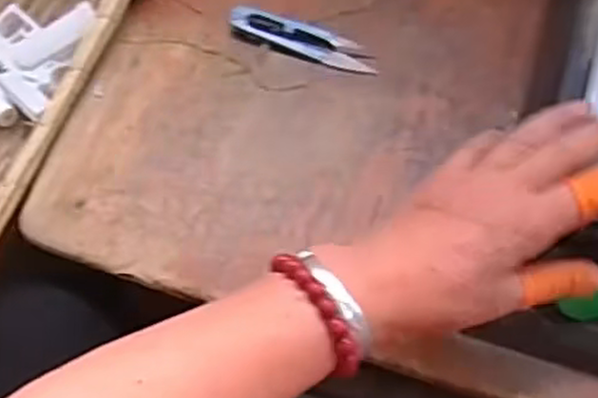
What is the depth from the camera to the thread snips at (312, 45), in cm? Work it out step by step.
Edge pixels: (229, 16), (375, 67)
True size across the line of sight ~ 10.6 cm
Apparent size = sqrt((375 - 229)**2 + (67 - 16)**2) = 155 px
Focal length ~ 730 px
Depth = focal length * true size / apparent size = 730 * 10.6 / 155 = 49.9 cm
